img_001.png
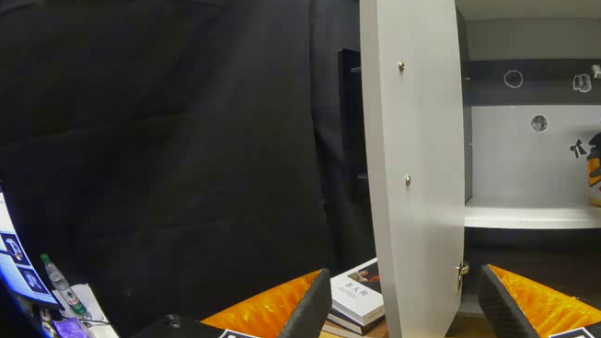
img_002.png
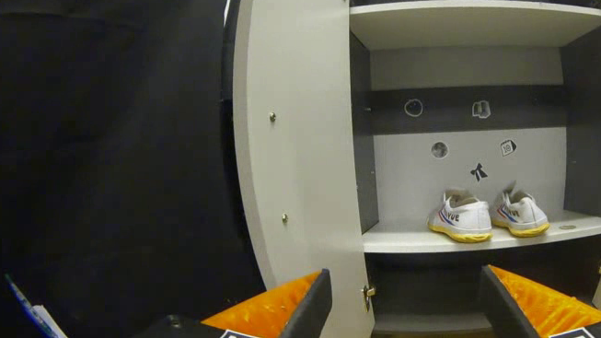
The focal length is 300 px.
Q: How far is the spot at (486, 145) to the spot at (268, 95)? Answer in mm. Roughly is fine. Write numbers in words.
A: Five hundred forty-five millimetres
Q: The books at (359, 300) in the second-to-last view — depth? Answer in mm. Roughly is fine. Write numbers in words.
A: Five hundred sixty-six millimetres
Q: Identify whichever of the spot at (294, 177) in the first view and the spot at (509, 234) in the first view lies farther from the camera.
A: The spot at (294, 177) in the first view
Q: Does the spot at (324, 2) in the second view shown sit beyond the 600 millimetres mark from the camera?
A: No
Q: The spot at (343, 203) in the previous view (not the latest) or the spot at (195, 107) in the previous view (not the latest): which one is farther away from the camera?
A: The spot at (343, 203) in the previous view (not the latest)
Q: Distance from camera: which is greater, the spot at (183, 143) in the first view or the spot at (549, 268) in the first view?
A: The spot at (183, 143) in the first view
